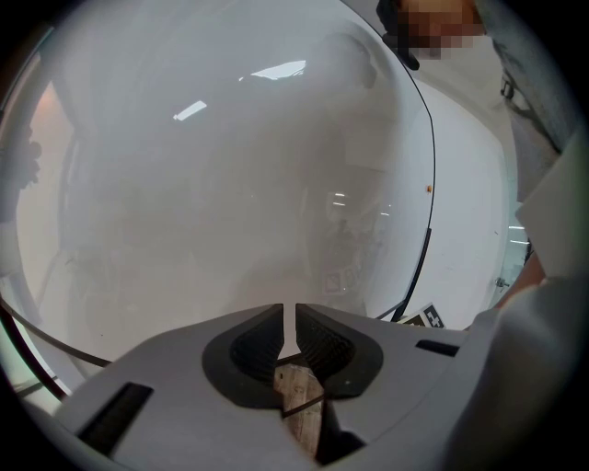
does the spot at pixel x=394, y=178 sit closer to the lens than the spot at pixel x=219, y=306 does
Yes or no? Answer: no
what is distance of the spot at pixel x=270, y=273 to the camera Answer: ~13.2cm
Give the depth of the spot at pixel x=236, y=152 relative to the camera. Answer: ~9.4cm
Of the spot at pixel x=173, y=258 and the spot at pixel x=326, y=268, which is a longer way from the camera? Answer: the spot at pixel x=326, y=268
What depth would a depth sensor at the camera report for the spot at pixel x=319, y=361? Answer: ~7.4cm
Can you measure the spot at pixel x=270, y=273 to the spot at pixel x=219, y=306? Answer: ~5.8cm
